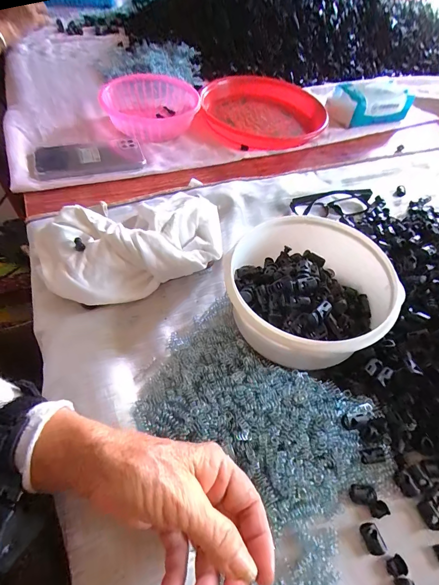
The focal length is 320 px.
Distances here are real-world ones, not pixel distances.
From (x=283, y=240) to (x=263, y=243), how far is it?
24mm

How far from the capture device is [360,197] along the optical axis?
0.525m

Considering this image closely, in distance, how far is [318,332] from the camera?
0.294m

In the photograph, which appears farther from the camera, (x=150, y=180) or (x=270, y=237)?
(x=150, y=180)

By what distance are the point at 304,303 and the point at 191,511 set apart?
196 millimetres

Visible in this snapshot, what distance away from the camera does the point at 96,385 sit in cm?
30.2

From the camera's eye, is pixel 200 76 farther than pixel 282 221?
Yes

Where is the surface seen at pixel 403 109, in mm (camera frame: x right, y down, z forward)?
(395, -393, 689)

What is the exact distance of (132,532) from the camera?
0.781ft

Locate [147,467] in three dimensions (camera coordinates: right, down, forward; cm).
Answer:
(-4.3, 10.6, 19.4)

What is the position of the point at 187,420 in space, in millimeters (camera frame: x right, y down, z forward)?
(-29, 115, 289)

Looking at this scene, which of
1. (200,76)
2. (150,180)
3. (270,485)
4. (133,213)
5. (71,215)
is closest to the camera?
(270,485)

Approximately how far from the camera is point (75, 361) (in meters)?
0.323

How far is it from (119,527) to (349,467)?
19.2 cm

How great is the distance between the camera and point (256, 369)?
0.316 metres

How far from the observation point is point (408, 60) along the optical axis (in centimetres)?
90.6

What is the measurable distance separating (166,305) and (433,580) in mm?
337

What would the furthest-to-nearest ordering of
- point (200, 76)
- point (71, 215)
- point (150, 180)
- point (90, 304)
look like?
point (200, 76), point (150, 180), point (71, 215), point (90, 304)

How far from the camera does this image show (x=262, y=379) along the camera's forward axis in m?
0.307

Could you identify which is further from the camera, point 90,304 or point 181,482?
point 90,304

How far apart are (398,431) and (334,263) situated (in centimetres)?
18.6

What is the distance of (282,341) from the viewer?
0.277 metres

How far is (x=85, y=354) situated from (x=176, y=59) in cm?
99.8
